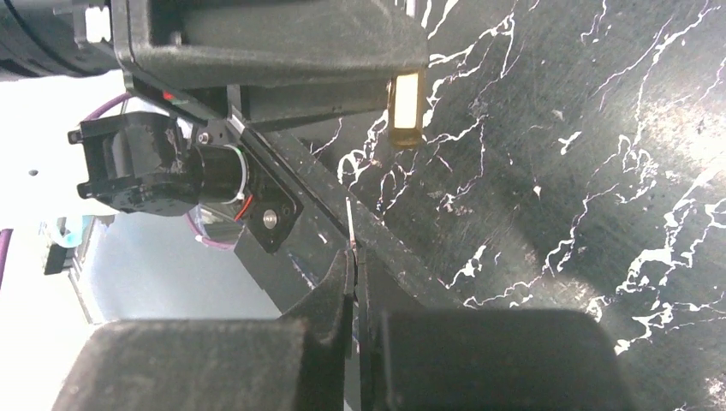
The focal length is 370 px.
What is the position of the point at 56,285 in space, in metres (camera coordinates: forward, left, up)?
(0.825, 0.689, -0.171)

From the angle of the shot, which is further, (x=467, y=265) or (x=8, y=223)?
(x=8, y=223)

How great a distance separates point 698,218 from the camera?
196 millimetres

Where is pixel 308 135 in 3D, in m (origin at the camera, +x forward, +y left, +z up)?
(0.359, 0.053, 0.071)

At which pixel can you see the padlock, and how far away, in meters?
(406, 107), 0.117 meters

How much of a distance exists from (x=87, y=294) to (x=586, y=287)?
85.5 cm

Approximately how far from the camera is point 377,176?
1.033 ft

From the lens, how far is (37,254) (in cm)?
79.5

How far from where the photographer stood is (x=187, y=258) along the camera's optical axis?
501 mm

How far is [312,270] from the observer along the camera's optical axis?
0.36 meters

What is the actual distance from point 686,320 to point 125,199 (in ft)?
1.28

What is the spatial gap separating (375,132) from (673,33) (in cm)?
19.8

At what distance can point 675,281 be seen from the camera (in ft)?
0.67

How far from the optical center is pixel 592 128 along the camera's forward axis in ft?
0.73

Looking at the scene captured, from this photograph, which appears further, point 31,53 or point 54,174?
point 54,174

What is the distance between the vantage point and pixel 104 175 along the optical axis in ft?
0.96

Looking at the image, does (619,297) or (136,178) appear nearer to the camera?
(619,297)

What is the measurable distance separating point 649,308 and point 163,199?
0.36m

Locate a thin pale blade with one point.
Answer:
[350, 224]
